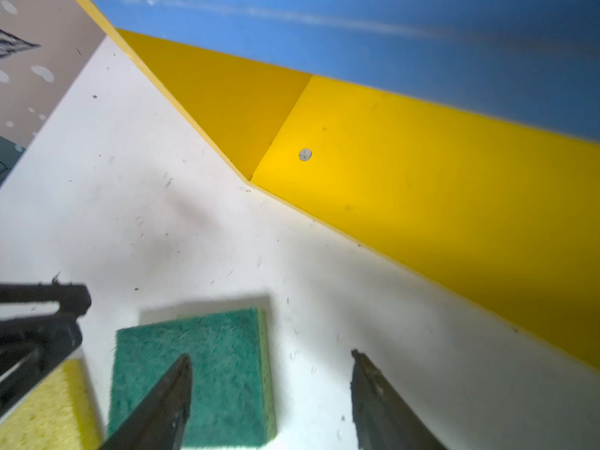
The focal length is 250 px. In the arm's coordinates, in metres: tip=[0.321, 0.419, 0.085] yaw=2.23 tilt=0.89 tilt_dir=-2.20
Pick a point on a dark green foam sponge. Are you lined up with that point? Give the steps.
Dark green foam sponge: pixel (222, 339)
Going straight down, the gripper lands at: (311, 352)
Error right in the image ≈ -0.053 m
Error up in the image ≈ 0.007 m
Image right, in the arm's axes = (cos(yaw), sin(yaw)) = (cos(2.23), sin(2.23)) = (-0.612, 0.790)
Image up, in the arm's axes = (-sin(yaw), cos(yaw)) = (-0.790, -0.612)
Move = error right * image right + error up * image up = -0.053 * (-0.612, 0.790) + 0.007 * (-0.790, -0.612) = (0.027, -0.046) m
New position = tip + move = (0.321, 0.419) + (0.027, -0.046) = (0.348, 0.373) m
Length of the move = sqrt(0.027^2 + (-0.046)^2) = 0.053 m
Lined up (within 0.02 m)? 0.053 >= 0.02, so no
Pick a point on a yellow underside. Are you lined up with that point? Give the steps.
Yellow underside: pixel (495, 203)
Going straight down, the gripper lands at: (311, 352)
Error right in the image ≈ 0.108 m
Error up in the image ≈ 0.073 m
Image right, in the arm's axes = (cos(yaw), sin(yaw)) = (cos(2.23), sin(2.23)) = (-0.612, 0.790)
Image up, in the arm's axes = (-sin(yaw), cos(yaw)) = (-0.790, -0.612)
Move = error right * image right + error up * image up = 0.108 * (-0.612, 0.790) + 0.073 * (-0.790, -0.612) = (-0.124, 0.041) m
New position = tip + move = (0.321, 0.419) + (-0.124, 0.041) = (0.197, 0.460) m
Length of the move = sqrt((-0.124)^2 + 0.041^2) = 0.131 m
Lined up (within 0.02 m)? 0.131 >= 0.02, so no
